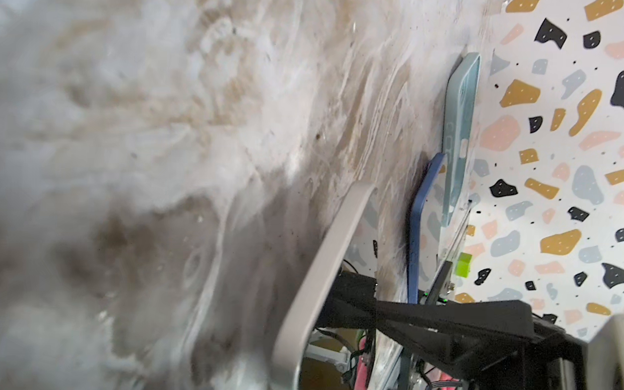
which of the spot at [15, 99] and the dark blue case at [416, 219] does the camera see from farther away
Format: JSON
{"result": "dark blue case at [416, 219]"}

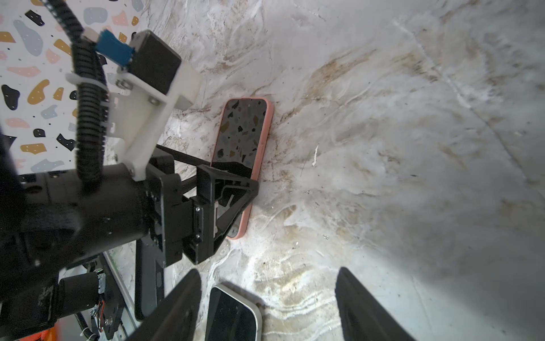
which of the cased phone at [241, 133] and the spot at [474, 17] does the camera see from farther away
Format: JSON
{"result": "cased phone at [241, 133]"}

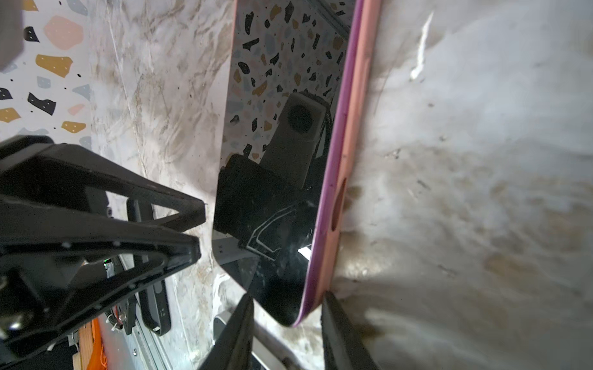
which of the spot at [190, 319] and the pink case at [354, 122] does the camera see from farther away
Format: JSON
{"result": "spot at [190, 319]"}

